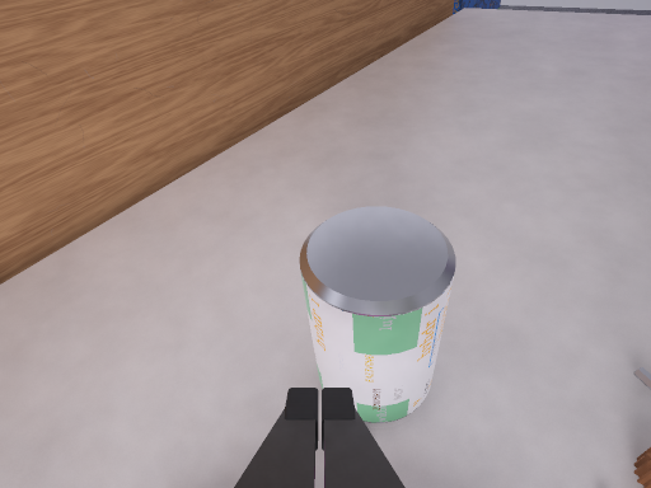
In this image, is the can at (378, 305) over 7.2 cm away from the camera?

Yes

Check whether the distance from the camera to the surface at (318, 290) is below 10 cm.

No

How far into the scene is the surface at (70, 372), counting from the camera?

Around 26.9 cm

Estimate, in the real 3D scene, the distance from the can at (378, 305) to the surface at (24, 144).

Around 37.9 cm

Farther one, the surface at (24, 144) or the surface at (527, 449)?

The surface at (24, 144)

the depth at the surface at (317, 341)?

Around 19.9 cm

